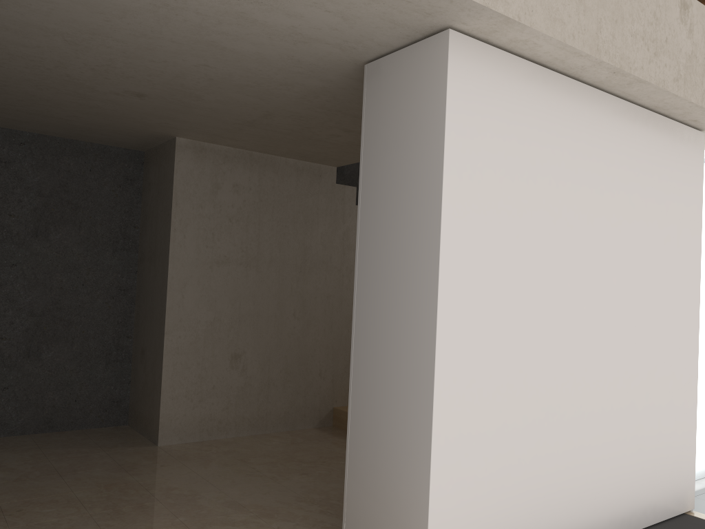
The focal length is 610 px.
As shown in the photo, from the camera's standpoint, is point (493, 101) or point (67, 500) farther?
point (67, 500)

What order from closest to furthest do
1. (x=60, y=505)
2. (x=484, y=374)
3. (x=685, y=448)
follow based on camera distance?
(x=484, y=374) < (x=60, y=505) < (x=685, y=448)

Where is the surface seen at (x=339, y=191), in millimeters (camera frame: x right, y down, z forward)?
(-124, -707, 5945)

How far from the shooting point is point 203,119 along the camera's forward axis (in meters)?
4.39

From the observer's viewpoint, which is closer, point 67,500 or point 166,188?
point 67,500

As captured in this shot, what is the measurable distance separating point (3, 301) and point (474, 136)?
4.12 meters

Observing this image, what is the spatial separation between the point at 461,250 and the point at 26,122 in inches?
150

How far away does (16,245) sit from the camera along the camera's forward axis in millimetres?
4996

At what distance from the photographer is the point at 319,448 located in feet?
16.6

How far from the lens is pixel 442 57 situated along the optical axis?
2660mm

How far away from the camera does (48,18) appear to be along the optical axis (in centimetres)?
277

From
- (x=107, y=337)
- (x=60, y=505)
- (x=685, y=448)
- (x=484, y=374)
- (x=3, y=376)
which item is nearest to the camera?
(x=484, y=374)

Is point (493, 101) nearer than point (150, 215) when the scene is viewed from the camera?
Yes

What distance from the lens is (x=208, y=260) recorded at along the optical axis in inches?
202

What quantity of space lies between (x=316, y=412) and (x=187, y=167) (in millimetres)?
2538

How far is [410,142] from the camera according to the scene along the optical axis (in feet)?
9.17

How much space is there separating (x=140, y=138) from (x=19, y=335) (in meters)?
1.90

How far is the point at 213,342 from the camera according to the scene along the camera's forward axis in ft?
16.9

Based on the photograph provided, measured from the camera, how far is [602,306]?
3.34 metres

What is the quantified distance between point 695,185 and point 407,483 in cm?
281

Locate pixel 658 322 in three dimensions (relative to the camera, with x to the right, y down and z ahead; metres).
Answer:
(1.85, 0.35, 3.70)

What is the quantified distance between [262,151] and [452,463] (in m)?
3.51

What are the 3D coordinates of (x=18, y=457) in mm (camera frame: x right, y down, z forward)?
(-2411, 1396, 4413)
